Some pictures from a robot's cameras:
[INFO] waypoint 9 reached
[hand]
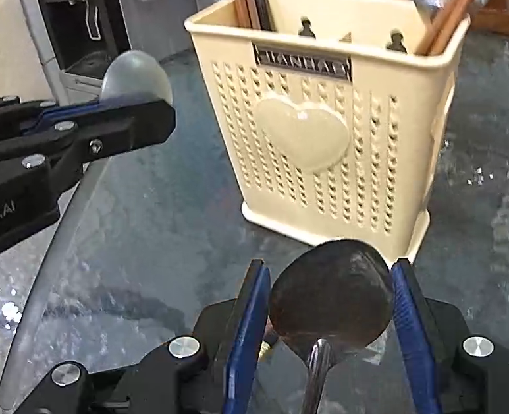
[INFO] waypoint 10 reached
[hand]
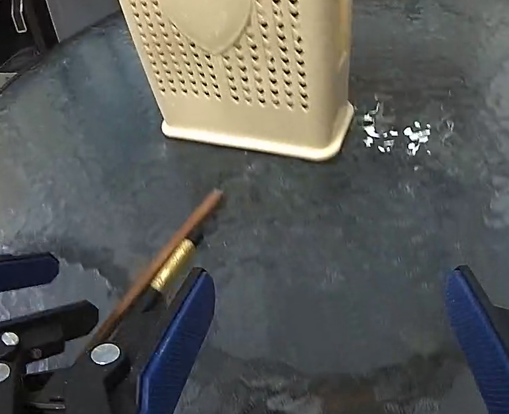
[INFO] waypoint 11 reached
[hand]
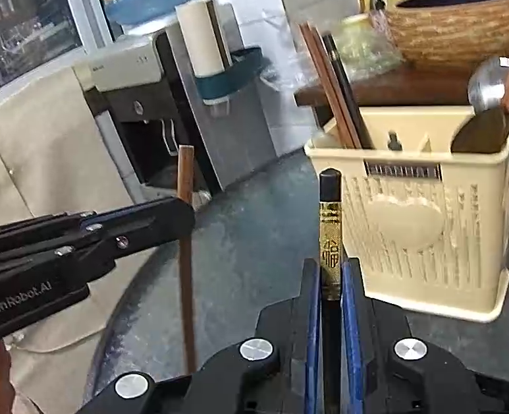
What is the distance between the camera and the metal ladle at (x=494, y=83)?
I'd say 0.241 m.

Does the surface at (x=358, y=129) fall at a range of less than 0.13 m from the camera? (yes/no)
No.

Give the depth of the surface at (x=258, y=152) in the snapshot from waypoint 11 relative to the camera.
1.142 m from the camera.

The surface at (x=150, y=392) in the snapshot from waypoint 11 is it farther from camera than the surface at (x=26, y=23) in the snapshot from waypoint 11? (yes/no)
No.

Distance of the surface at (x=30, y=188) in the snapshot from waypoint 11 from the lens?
The camera is 0.953 m from the surface at (x=30, y=188) in the snapshot from waypoint 11.

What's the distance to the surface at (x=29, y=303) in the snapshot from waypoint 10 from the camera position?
Maybe 0.213 m.

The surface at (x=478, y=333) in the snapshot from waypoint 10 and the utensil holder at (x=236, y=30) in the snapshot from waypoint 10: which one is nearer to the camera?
The surface at (x=478, y=333) in the snapshot from waypoint 10 is closer to the camera.

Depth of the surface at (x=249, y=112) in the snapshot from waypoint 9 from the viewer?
I'd say 0.227 m.

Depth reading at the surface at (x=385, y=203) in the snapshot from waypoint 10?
It's 0.219 m away.

